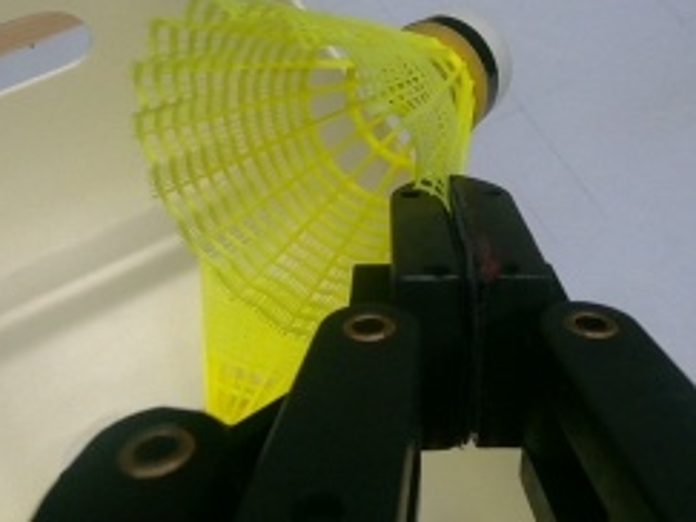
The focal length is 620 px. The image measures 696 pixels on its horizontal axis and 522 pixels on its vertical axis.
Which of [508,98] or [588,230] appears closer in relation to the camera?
[588,230]

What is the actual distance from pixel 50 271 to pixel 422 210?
0.221 meters

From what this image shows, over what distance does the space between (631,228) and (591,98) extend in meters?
0.077

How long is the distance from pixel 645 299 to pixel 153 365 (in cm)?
22.7

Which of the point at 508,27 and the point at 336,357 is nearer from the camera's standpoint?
the point at 336,357

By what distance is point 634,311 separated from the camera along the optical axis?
285mm

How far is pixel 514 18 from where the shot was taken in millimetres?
344

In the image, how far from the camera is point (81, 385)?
0.268m

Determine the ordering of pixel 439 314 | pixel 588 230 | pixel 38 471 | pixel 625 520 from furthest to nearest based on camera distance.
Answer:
pixel 588 230 → pixel 38 471 → pixel 439 314 → pixel 625 520

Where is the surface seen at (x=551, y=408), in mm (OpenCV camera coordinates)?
(25, 18, 75)

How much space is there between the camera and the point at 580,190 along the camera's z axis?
1.008 ft

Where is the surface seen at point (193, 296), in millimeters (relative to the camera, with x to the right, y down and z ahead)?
(-67, 16, 282)

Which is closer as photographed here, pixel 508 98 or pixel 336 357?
pixel 336 357

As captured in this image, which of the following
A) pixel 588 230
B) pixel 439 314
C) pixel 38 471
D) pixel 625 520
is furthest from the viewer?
pixel 588 230

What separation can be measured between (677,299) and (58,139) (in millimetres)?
278

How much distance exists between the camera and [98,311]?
0.916ft

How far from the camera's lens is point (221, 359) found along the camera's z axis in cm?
23.9

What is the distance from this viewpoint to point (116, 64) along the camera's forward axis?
0.227 meters

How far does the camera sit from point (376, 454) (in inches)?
2.31

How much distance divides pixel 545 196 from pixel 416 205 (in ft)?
0.689

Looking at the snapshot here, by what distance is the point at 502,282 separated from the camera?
86 mm

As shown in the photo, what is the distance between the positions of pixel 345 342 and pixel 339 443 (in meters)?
0.018

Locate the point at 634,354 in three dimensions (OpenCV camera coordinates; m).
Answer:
(0.034, 0.011, 0.070)
